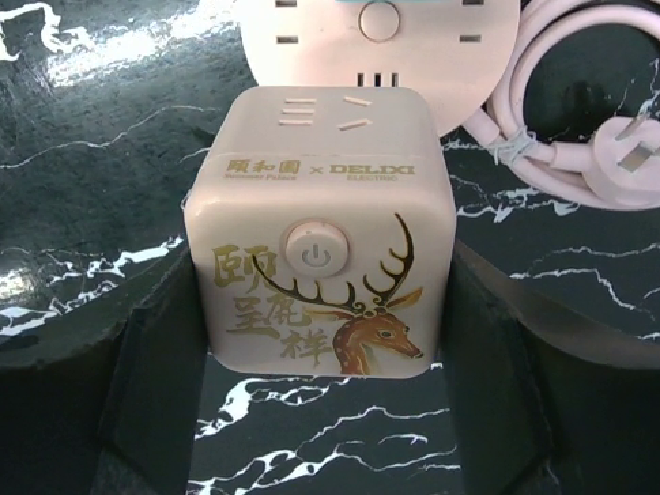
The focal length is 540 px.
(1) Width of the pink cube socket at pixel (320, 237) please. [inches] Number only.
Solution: 2.2
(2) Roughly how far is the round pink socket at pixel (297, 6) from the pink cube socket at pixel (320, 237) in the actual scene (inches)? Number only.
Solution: 4.4
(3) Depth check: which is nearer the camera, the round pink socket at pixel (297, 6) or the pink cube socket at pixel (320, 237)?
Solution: pink cube socket
